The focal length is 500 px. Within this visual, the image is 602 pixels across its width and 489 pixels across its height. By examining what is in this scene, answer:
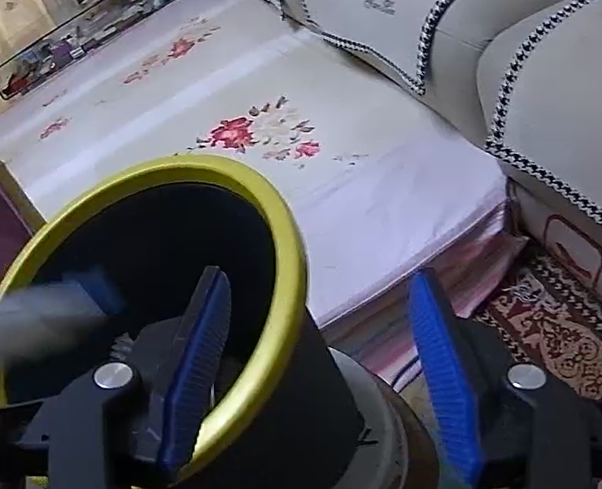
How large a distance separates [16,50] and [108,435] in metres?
2.964

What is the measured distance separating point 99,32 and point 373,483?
2.343 m

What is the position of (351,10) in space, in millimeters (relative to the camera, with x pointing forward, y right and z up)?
(981, 108, 496)

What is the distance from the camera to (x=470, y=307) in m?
0.897

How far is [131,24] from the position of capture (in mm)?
2132

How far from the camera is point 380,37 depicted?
0.917 metres

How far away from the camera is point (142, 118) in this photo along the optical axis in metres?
1.457

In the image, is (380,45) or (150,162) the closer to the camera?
(150,162)

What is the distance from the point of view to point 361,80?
45.56 inches

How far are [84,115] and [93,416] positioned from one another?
181.5 cm

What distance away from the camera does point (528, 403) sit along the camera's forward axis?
73mm

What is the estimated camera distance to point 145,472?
2.79 inches

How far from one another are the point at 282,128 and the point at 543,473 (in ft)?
3.715

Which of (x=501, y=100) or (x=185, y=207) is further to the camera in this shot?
(x=501, y=100)

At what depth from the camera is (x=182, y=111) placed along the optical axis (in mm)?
1387

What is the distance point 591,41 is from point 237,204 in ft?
1.746

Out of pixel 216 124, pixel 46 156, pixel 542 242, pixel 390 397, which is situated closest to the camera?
pixel 390 397

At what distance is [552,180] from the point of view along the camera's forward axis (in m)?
0.615

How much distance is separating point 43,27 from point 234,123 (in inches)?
74.98

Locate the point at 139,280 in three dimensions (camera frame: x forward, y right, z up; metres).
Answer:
(0.385, -0.128, -0.031)

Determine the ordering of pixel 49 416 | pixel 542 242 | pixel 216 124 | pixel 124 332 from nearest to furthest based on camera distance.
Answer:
pixel 49 416 → pixel 124 332 → pixel 542 242 → pixel 216 124

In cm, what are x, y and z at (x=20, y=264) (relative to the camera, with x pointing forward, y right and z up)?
(32.7, -20.4, -2.2)

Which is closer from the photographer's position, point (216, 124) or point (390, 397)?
point (390, 397)
